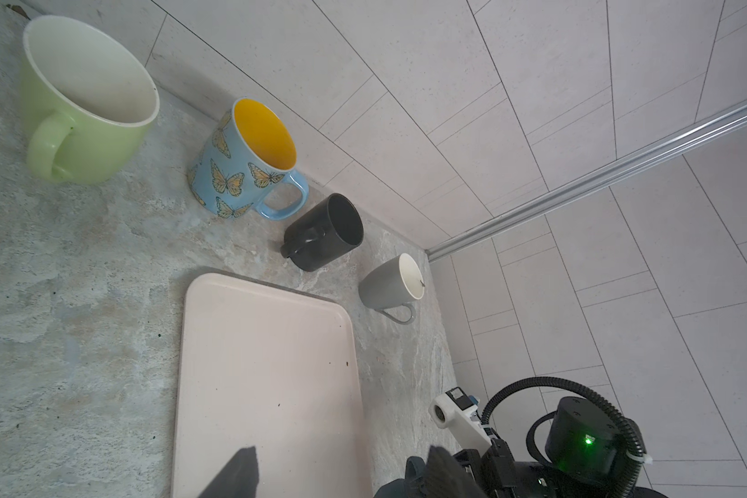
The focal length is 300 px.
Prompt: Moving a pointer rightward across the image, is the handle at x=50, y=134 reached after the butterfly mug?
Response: No

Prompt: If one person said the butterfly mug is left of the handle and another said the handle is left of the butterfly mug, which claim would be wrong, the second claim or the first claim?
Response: The first claim

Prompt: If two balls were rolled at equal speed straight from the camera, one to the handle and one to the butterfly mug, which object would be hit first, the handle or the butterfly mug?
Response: The handle

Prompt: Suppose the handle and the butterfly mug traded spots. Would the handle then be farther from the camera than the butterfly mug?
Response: Yes

